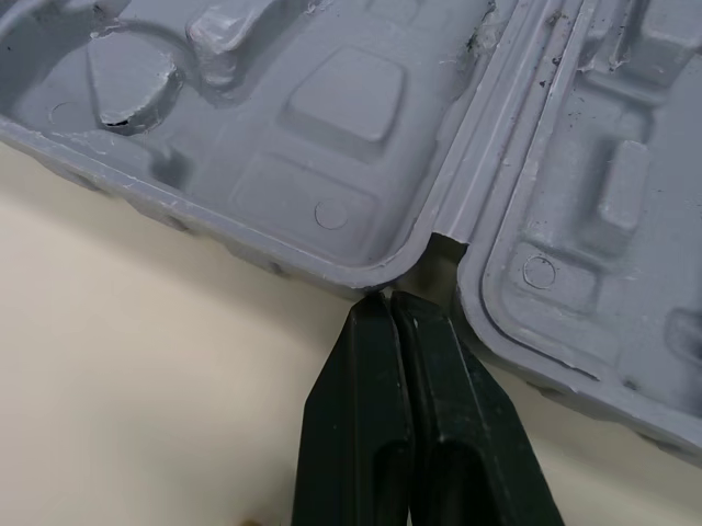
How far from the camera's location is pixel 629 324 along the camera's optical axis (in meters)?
0.101

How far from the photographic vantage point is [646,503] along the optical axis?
3.82 inches

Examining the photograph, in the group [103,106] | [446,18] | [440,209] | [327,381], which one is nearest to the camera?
[327,381]

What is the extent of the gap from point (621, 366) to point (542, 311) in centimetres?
2.3

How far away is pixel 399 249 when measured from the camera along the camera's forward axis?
0.086 m

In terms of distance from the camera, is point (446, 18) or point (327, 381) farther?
point (446, 18)

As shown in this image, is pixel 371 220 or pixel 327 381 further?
pixel 371 220

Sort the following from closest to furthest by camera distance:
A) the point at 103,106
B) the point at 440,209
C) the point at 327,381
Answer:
the point at 327,381 < the point at 440,209 < the point at 103,106

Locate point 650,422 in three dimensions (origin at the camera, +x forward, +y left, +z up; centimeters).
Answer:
(7.3, -5.1, -2.7)

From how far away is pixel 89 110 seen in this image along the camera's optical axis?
108mm

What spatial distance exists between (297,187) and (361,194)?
0.053 ft

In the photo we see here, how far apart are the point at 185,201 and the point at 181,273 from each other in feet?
0.112

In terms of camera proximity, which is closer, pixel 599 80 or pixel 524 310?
pixel 524 310

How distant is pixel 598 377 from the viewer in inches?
2.98

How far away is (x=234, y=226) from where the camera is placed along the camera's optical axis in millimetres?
82

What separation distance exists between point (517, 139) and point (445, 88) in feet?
0.117

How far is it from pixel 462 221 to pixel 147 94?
8.6cm

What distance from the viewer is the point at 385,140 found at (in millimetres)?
112

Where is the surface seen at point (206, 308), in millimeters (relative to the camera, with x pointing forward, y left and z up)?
(110, 38, -11)

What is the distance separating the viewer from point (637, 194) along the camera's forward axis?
0.331 feet

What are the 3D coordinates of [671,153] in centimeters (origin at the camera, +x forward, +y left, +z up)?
(11.9, -8.8, 3.1)

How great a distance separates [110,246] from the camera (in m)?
0.113
